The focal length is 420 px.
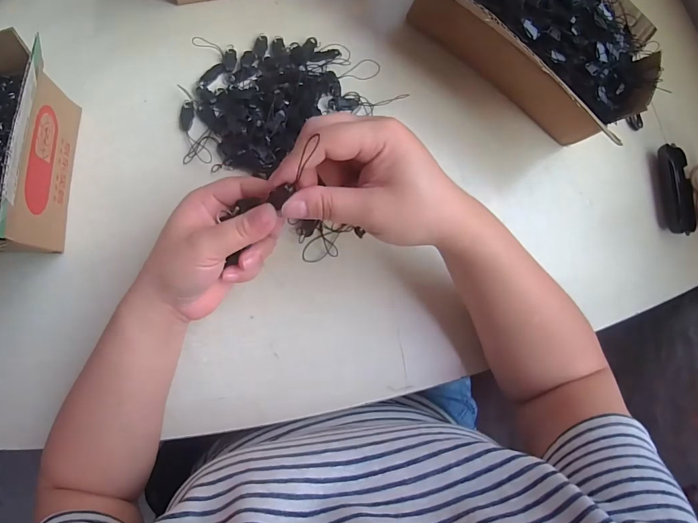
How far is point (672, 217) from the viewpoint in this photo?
0.39m

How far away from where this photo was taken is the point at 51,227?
0.29 metres

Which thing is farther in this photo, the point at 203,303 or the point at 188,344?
the point at 188,344

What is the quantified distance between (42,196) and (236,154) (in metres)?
0.17

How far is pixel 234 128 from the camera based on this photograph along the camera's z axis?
33.3 cm

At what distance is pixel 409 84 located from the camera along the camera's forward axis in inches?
14.31

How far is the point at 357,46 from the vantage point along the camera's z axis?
0.36 m

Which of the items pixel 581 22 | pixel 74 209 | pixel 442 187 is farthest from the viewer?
pixel 74 209

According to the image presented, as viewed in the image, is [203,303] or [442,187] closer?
[442,187]

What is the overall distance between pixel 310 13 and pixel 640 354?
69.7 centimetres

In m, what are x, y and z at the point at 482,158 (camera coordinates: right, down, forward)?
(0.128, -0.098, 0.372)

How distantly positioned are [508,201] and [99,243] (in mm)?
380

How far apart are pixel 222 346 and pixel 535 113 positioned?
0.37 meters

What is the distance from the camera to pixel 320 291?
345mm

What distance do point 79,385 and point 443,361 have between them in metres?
0.30

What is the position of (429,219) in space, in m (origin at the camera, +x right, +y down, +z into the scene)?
(0.048, -0.025, 0.243)

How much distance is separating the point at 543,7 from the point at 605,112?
0.10m

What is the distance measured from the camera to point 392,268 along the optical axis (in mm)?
358

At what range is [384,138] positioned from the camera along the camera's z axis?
0.22 m

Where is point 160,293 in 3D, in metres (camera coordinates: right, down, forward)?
(-0.122, 0.021, 0.250)

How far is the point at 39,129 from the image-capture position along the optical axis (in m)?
0.25

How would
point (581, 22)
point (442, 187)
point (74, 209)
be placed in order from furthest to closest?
1. point (74, 209)
2. point (581, 22)
3. point (442, 187)
